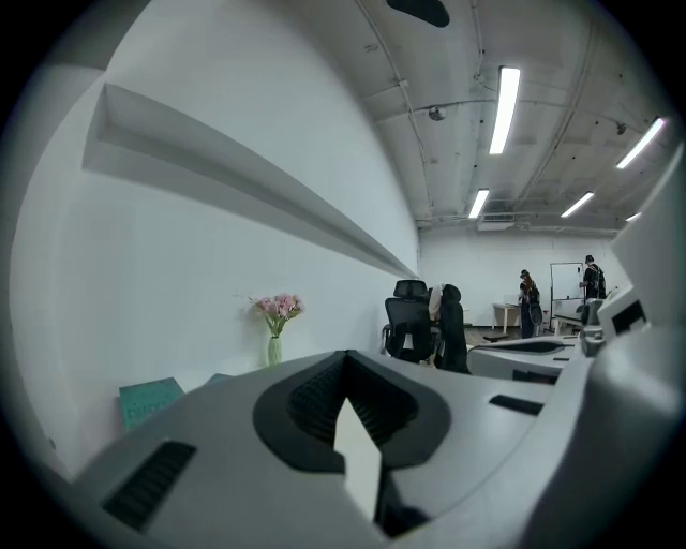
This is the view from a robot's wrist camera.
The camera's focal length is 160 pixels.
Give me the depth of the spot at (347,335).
Roughly 115.2 cm from the viewpoint.
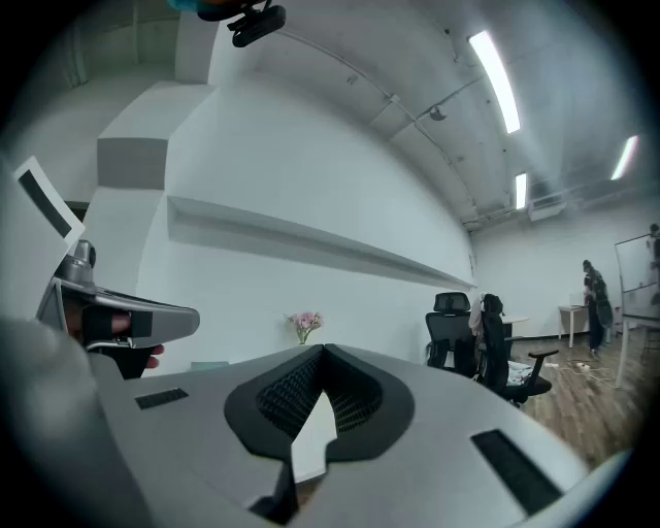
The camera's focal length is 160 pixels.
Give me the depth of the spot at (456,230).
Roughly 260.1 cm from the viewpoint.
